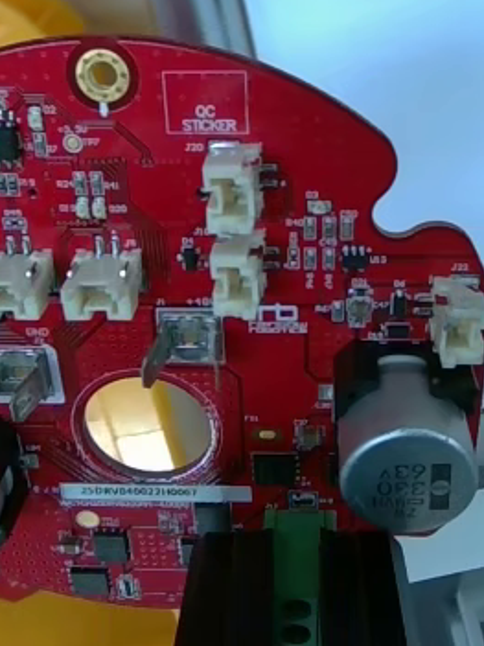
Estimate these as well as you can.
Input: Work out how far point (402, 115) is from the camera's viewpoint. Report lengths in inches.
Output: approximately 8.9 inches
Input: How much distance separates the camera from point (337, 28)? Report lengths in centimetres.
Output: approximately 21.3 centimetres
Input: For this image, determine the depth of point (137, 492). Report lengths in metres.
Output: approximately 0.114 metres
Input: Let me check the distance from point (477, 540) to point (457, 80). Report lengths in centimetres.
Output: approximately 21.1 centimetres
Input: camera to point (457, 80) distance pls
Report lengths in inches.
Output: approximately 8.7 inches
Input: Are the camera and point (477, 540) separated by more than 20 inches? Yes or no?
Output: no
